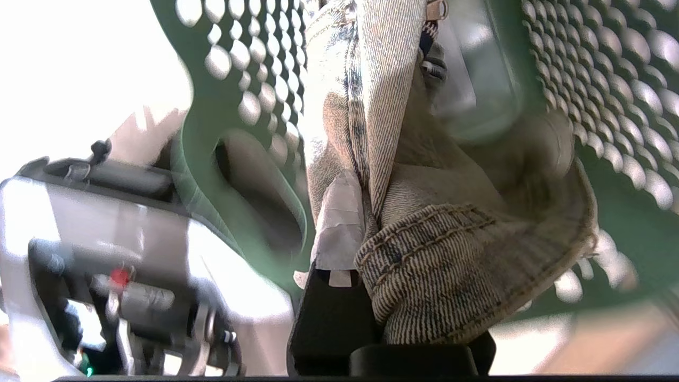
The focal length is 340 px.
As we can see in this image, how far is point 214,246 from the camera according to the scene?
40.6 cm

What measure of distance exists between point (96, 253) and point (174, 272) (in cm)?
9.9

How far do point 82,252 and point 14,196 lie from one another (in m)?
0.10

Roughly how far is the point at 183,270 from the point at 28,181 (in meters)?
0.20

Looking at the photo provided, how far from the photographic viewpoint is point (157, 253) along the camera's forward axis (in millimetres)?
419

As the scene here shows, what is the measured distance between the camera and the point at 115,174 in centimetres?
43.6

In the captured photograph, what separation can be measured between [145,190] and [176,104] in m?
0.20

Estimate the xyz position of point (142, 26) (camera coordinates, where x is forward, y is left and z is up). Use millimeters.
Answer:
(515, 298, 247)

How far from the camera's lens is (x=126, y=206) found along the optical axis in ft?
1.30

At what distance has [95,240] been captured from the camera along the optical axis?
1.368 feet

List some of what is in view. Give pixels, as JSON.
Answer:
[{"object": "stitched hem", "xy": [451, 249]}]

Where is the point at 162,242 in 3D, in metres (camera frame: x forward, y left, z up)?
(0.411, 0.212, -0.062)

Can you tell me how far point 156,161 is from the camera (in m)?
0.63

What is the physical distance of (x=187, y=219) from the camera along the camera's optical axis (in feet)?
1.30

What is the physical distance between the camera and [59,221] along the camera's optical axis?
0.41 metres
